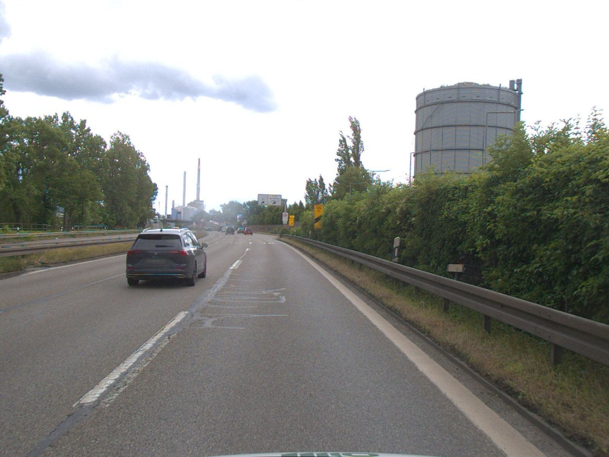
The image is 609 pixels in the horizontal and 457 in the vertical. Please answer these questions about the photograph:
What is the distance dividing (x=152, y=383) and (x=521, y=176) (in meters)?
5.62

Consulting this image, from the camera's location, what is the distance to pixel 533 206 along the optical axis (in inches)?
303

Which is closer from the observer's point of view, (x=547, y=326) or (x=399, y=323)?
(x=547, y=326)

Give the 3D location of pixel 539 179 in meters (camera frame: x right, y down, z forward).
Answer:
(3.04, -0.61, 8.00)

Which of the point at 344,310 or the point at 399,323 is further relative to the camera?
the point at 344,310

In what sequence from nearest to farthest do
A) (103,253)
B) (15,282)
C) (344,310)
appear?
(344,310) → (15,282) → (103,253)

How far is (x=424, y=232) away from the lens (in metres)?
14.6

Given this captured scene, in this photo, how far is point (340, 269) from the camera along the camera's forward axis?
69.3 ft

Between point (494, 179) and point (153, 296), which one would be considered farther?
point (153, 296)

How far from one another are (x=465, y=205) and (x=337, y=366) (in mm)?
4847

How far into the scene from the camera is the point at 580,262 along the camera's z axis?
23.6ft

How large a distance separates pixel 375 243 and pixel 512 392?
47.0ft

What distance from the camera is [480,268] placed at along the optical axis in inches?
434

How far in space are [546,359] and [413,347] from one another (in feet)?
7.29

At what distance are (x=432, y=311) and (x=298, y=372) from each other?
4.02 metres

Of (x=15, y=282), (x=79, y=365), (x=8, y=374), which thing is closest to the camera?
(x=8, y=374)

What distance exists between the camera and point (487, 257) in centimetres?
972

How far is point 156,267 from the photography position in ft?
47.4

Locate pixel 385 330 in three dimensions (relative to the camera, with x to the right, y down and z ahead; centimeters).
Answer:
(123, 148, 940)

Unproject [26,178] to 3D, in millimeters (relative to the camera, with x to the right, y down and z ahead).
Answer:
(-35702, -6092, 78499)

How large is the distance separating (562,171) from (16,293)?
12.2 m

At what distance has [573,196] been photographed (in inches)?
273

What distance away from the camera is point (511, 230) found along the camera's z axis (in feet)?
27.4
